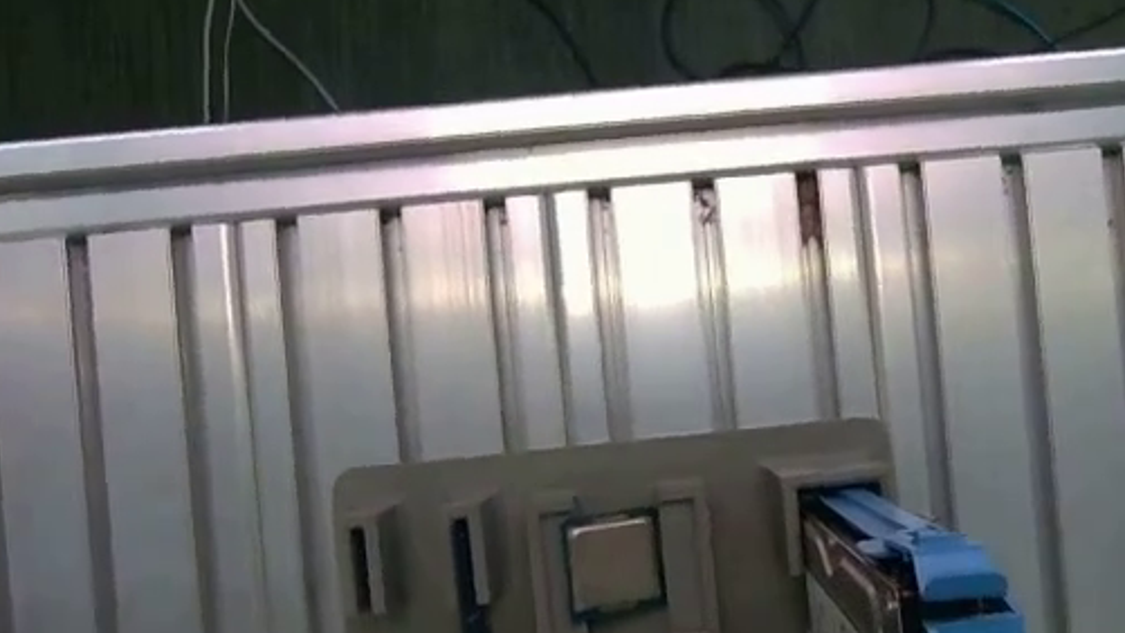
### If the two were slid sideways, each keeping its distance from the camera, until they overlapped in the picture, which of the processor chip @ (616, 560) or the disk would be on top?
The disk.

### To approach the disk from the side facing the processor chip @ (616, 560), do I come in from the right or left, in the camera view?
Left.

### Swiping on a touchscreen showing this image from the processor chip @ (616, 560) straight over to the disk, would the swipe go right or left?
Right.

